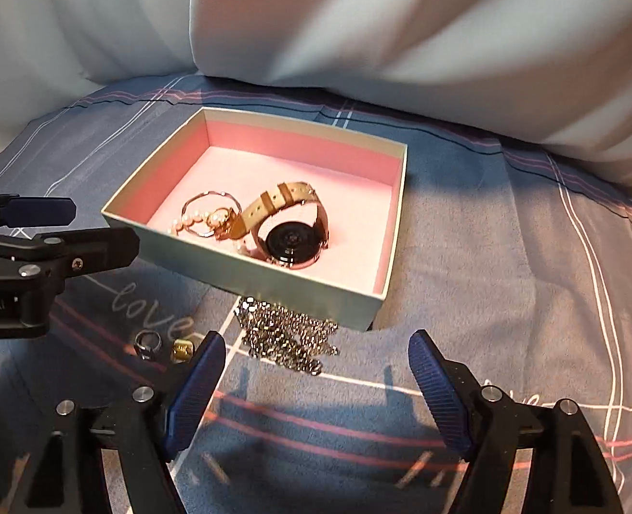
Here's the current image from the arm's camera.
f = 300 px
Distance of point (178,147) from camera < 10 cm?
No.
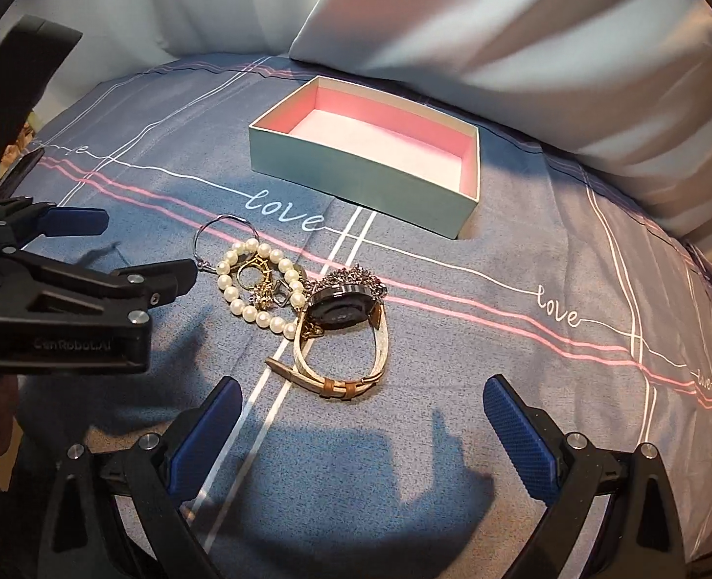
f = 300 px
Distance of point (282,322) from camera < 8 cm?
No.
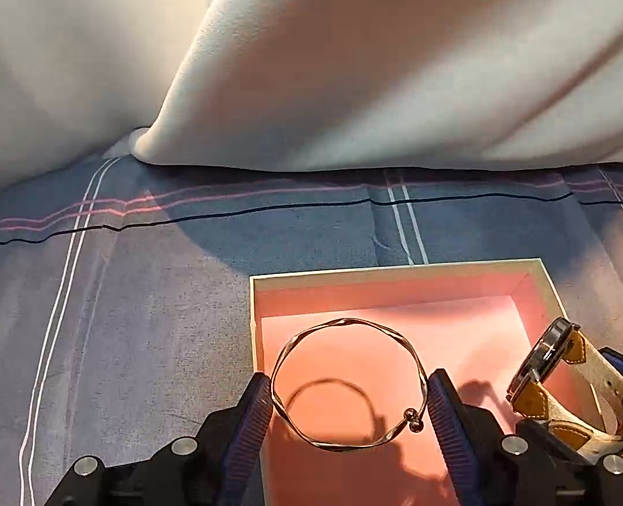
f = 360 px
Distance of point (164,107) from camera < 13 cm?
No.
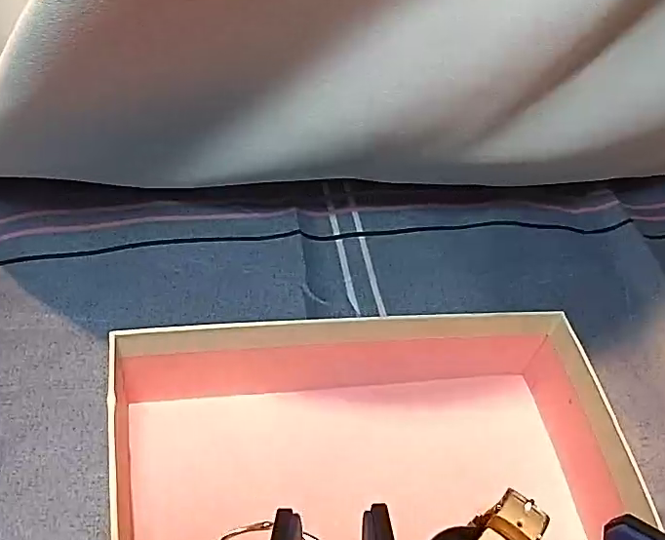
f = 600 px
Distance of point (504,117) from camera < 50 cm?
Yes.
